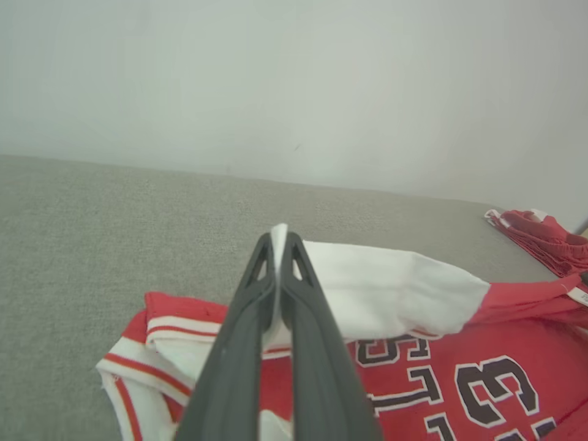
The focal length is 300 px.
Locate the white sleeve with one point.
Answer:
(372, 294)

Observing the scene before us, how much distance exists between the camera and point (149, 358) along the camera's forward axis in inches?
6.13

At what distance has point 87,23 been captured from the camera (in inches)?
14.36

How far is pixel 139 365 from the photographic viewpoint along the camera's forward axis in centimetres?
15.2

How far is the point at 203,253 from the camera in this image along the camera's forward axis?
244 millimetres

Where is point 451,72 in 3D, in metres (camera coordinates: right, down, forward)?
(0.302, -0.283, 0.589)

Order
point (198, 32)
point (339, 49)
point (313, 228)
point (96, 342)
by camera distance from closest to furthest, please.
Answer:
point (96, 342) → point (313, 228) → point (198, 32) → point (339, 49)

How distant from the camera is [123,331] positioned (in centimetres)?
16.7

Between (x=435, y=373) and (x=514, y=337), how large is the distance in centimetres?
11.6

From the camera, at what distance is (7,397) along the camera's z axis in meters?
0.124

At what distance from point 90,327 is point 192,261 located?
0.084 meters

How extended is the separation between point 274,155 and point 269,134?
41 mm

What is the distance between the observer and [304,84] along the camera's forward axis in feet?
1.668

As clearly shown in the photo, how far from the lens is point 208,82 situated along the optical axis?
45.6cm

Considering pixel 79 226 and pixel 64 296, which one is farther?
pixel 79 226

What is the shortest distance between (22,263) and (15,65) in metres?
0.343

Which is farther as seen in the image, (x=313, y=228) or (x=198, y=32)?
(x=198, y=32)

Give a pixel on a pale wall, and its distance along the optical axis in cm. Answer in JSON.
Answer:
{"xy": [249, 86], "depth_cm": 48.1}

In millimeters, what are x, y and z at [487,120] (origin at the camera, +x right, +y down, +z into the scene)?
(433, -224, 691)
